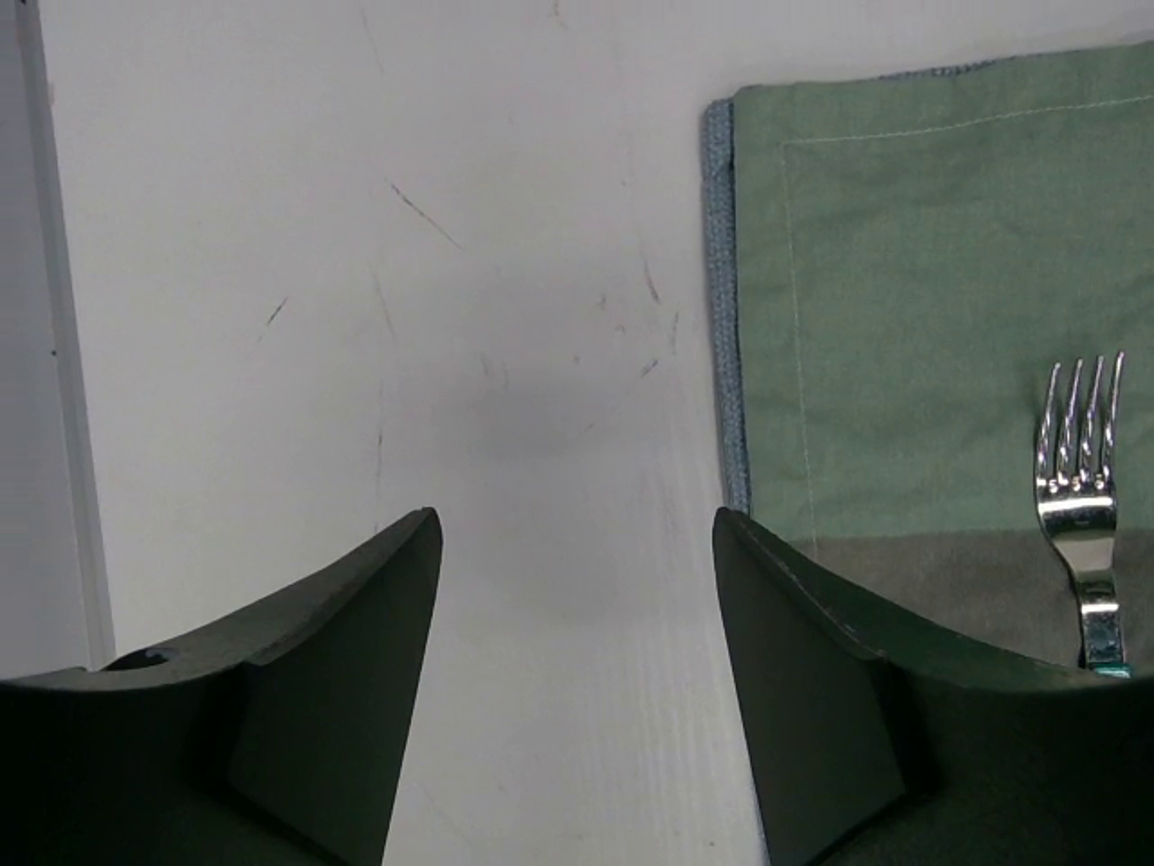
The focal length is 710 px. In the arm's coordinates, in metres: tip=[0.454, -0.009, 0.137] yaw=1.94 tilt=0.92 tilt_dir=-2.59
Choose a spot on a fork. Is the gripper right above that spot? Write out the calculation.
Fork: pixel (1075, 497)
Going straight down, the gripper lands at: (651, 492)
Offset right in the picture ~ 0.142 m
Offset up in the picture ~ 0.001 m
Picture right, in the arm's axes = (cos(yaw), sin(yaw)) = (cos(1.94), sin(1.94)) = (-0.361, 0.933)
Picture up, in the arm's axes = (-sin(yaw), cos(yaw)) = (-0.933, -0.361)
Move = offset right * picture right + offset up * picture up = 0.142 * (-0.361, 0.933) + 0.001 * (-0.933, -0.361) = (-0.052, 0.132) m
New position = tip + move = (0.454, -0.009) + (-0.052, 0.132) = (0.402, 0.123) m
Distance to move = sqrt((-0.052)**2 + 0.132**2) = 0.142 m
Lined up (within 0.02 m)? 0.142 >= 0.02, so no
